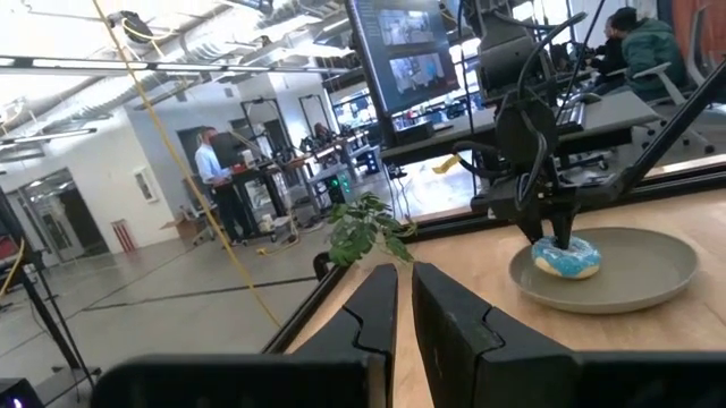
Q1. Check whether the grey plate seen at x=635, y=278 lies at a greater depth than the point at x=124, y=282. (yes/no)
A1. no

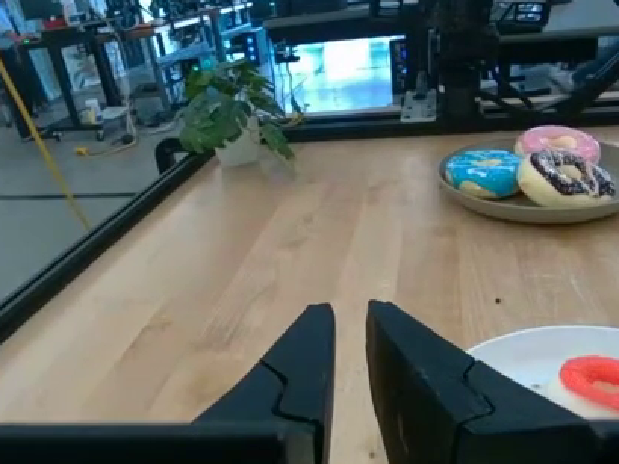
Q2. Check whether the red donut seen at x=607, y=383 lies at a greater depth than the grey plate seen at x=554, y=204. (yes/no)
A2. no

